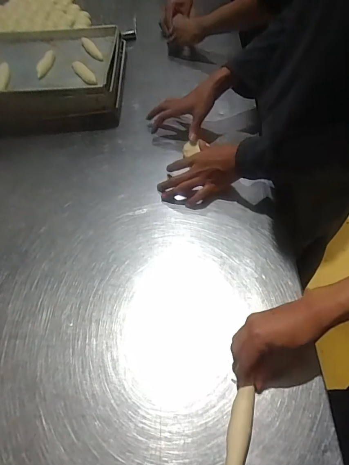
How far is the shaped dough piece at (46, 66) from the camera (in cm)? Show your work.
Endpoints: (54, 53), (37, 75)
True span ≈ 7.7 cm
Span in the image = √((54 − 37)² + (75 − 53)²) = 28 px
Focal length ≈ 330 px
Depth = focal length × true span ÷ span in the image = 330 × 7.7 ÷ 28 = 90.8 cm
